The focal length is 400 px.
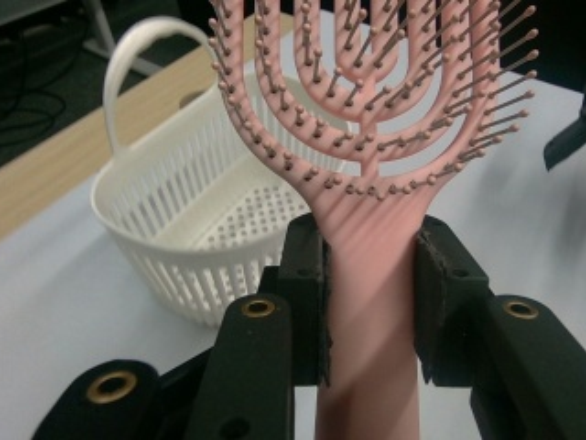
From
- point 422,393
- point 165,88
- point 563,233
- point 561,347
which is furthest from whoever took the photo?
point 165,88

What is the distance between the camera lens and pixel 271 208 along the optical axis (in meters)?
0.337

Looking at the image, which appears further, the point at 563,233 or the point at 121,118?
the point at 121,118

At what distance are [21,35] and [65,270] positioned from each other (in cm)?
197.6

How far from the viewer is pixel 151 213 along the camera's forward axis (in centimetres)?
26.0

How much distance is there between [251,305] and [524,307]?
4.9 centimetres

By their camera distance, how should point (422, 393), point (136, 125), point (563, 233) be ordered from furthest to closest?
point (136, 125) > point (563, 233) > point (422, 393)

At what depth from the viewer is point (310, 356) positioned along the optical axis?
80 millimetres

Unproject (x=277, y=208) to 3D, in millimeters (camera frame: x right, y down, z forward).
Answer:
(-12, -10, 337)

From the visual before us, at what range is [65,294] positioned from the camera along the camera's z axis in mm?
292

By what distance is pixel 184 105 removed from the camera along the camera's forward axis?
457mm

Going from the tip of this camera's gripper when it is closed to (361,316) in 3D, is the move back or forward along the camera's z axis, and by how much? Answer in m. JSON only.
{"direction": "back", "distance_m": 0.025}

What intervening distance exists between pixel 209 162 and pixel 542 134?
0.349 m

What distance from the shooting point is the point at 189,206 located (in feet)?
0.967

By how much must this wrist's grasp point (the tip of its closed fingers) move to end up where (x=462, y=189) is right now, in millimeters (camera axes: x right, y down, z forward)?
(137, -36, 243)

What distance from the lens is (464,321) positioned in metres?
0.073

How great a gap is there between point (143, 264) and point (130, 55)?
0.107 m

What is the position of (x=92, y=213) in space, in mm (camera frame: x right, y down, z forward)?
(-161, -5, 336)

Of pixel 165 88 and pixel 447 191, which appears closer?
pixel 447 191

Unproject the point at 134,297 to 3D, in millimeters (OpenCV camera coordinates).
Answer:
(-110, 55, 290)

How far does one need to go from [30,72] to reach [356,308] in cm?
195.9

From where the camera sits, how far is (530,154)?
38.4 cm

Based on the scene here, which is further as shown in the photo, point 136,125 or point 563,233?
point 136,125

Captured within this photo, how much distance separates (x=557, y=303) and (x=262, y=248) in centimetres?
23.6

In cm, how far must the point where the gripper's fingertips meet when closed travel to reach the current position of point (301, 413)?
17.0

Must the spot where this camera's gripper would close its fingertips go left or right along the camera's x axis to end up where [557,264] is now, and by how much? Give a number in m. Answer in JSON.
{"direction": "right", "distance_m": 0.195}

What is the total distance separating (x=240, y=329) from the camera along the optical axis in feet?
0.218
